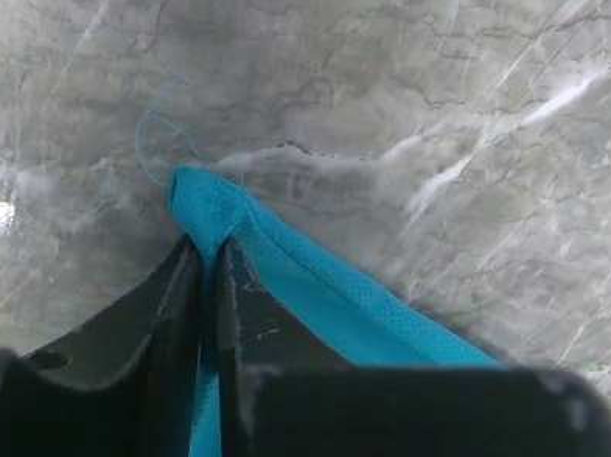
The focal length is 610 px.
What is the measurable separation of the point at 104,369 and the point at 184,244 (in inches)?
2.59

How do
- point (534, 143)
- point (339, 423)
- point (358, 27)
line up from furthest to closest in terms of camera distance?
1. point (534, 143)
2. point (358, 27)
3. point (339, 423)

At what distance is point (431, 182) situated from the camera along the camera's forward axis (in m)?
0.17

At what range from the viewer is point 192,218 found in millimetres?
143

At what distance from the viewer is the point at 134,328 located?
87mm

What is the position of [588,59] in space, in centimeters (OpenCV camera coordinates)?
(7.3, -4.4, 16.4)

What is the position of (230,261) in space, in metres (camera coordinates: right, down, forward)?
(-0.015, 0.007, 0.122)

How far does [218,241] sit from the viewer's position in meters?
0.14

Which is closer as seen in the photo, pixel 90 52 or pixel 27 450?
pixel 27 450

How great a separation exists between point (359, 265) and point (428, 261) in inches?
0.80

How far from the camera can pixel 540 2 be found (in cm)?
15.2

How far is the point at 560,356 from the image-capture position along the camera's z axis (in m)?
0.21

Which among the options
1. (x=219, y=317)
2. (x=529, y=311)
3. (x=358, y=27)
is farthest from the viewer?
(x=529, y=311)

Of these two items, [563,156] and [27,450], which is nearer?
[27,450]

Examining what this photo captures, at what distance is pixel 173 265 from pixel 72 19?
56 mm

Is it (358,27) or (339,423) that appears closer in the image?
(339,423)

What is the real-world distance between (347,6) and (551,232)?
0.09 metres

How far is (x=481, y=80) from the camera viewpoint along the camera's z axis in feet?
0.51

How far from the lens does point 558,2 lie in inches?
6.06

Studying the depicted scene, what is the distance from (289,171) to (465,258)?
60mm

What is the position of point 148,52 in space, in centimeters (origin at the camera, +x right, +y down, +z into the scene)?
(-3.4, -3.9, 12.8)

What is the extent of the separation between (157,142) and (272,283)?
0.05 meters

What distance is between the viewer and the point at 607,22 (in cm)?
16.0
